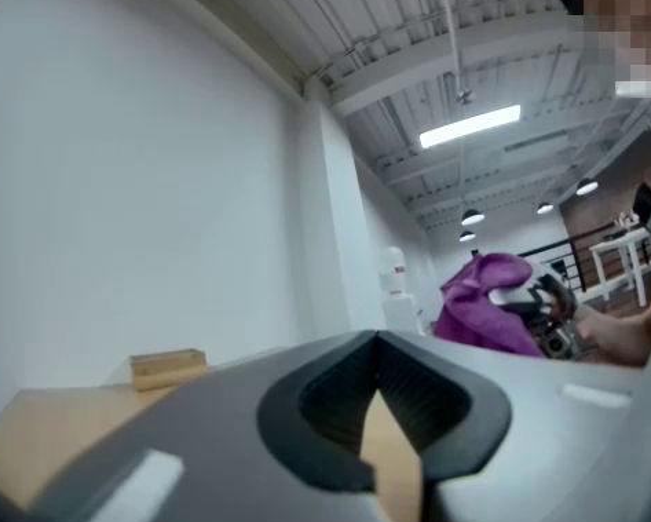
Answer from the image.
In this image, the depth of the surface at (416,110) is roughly 187.6 centimetres.
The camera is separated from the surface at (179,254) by 71.4 centimetres.
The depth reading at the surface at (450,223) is 448.2 centimetres.
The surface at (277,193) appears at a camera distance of 119.5 centimetres.
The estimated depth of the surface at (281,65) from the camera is 118.9 centimetres.
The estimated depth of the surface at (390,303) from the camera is 168.6 centimetres.
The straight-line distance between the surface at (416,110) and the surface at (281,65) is 162.1 centimetres.
